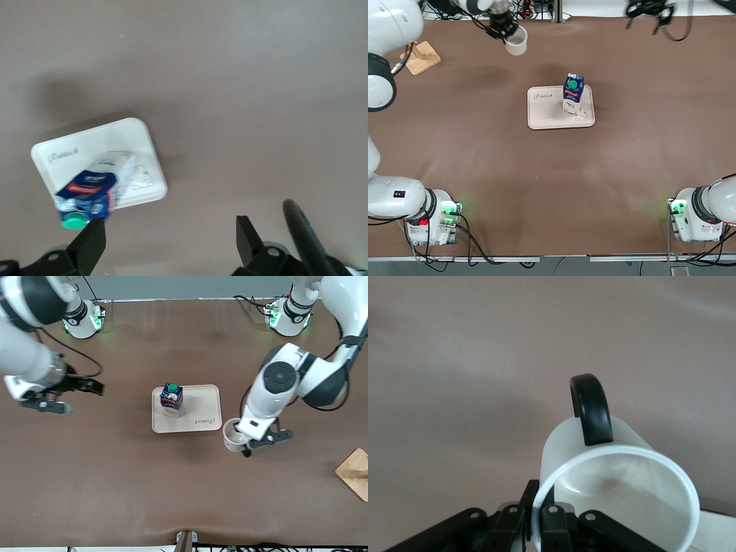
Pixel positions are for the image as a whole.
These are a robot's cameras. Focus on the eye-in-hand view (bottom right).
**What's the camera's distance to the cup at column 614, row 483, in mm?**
The depth is 200 millimeters.

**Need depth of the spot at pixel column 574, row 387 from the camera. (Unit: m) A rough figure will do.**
0.13 meters.

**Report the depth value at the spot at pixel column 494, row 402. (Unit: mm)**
Around 387 millimeters.

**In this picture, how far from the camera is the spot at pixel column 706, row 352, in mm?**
Roughly 362 millimeters.

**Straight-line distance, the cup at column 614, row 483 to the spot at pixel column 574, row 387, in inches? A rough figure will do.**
Roughly 4 inches.

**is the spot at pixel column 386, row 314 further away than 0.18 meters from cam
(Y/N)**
Y

